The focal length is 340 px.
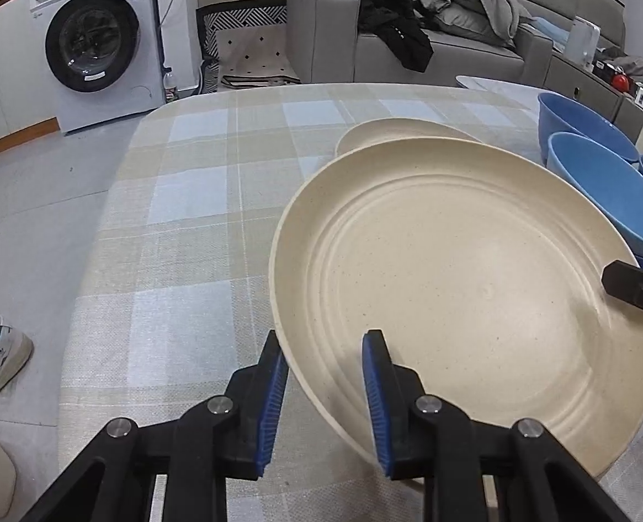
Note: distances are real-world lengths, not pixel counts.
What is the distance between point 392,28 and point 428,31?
0.419m

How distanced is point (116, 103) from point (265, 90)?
1.496m

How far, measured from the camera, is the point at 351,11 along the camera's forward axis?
1228 millimetres

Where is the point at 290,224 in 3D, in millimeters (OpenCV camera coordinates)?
(-14, -17, 156)

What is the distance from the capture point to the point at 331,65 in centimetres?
144.5

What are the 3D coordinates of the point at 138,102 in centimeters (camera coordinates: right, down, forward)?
(-99.6, -85.5, 148.7)

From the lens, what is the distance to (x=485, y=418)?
4.84 inches

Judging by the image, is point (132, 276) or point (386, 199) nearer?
point (386, 199)

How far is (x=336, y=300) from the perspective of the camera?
0.157m

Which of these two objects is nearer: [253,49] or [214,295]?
[214,295]

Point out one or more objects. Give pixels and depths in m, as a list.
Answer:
- washing machine [99,38]: 1.194 m
- large cream plate [463,281]: 0.168 m
- grey sofa [446,38]: 1.528 m

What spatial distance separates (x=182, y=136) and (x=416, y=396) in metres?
0.426

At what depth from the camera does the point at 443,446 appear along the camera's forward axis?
0.061 m

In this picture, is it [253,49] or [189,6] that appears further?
[253,49]

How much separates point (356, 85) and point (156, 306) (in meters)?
0.505

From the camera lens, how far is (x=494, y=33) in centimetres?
159.7

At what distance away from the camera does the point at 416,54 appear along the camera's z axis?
142.4 centimetres

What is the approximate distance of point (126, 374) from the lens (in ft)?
0.611
